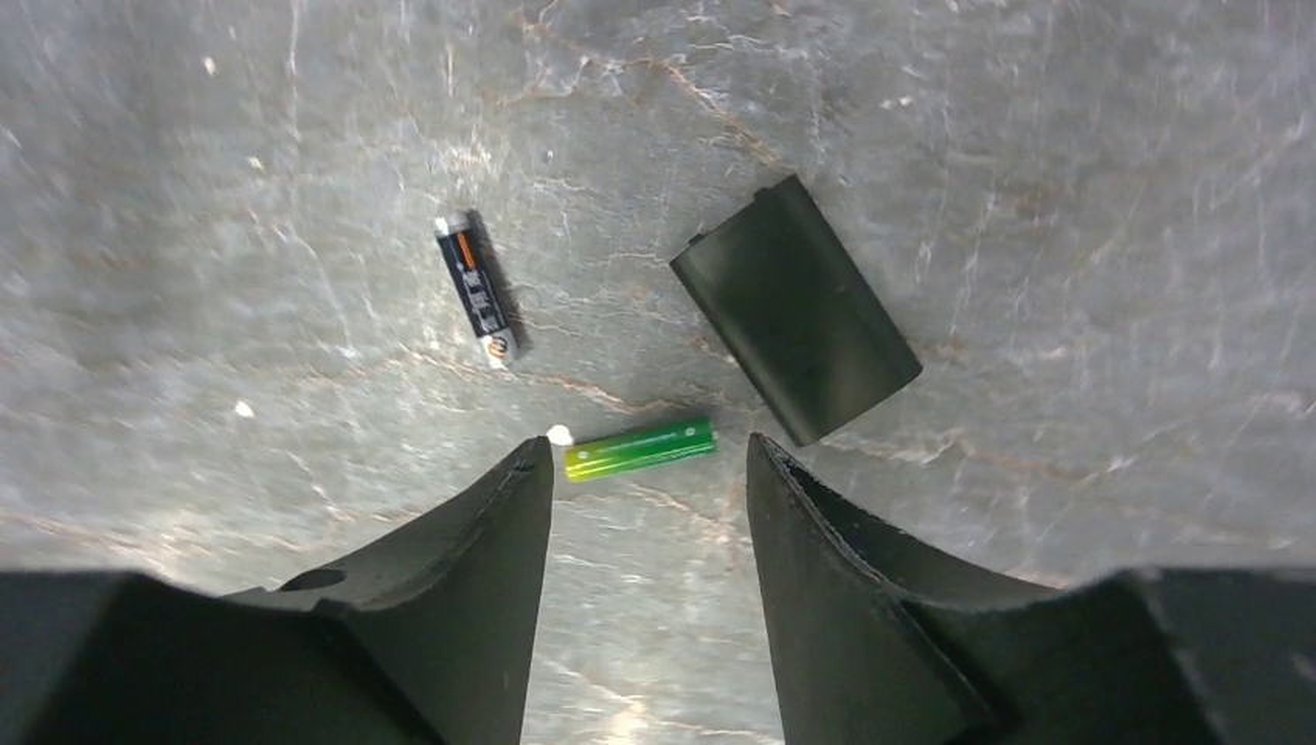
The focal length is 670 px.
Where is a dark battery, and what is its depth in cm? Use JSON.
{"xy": [458, 241], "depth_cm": 17.5}
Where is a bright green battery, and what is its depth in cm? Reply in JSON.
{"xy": [610, 457], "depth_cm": 18.8}
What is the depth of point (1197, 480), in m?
0.185
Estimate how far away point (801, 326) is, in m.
0.176
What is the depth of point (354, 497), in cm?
20.9
